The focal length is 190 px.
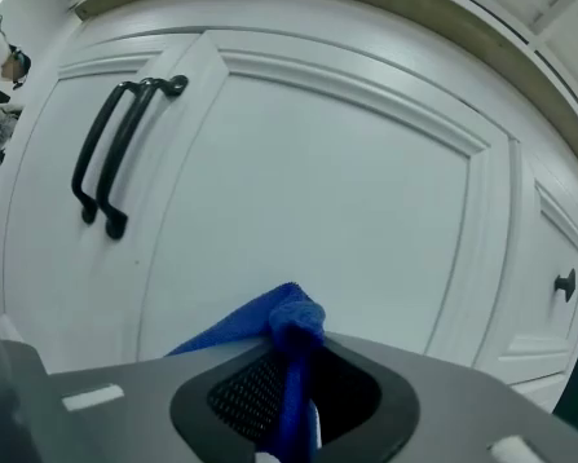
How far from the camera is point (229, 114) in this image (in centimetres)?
11.4

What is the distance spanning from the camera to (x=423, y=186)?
0.350ft

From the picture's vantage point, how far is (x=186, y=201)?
0.111 m

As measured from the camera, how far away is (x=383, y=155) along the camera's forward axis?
0.356ft

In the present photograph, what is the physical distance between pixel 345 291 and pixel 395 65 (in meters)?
0.170

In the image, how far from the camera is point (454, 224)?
104 mm

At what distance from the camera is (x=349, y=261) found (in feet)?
0.346

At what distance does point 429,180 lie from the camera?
0.350 feet

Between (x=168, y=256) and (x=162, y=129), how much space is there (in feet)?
0.277

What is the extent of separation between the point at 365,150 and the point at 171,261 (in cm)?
13.6

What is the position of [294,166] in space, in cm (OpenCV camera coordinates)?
(0.3, -3.8, 11.0)

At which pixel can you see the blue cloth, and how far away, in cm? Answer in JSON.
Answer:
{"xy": [285, 316], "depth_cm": 8.7}

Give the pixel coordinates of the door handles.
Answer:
[114,162]

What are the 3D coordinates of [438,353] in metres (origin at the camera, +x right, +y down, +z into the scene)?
(0.101, 0.084, 0.098)

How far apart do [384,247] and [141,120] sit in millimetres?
187

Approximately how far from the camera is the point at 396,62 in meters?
0.111
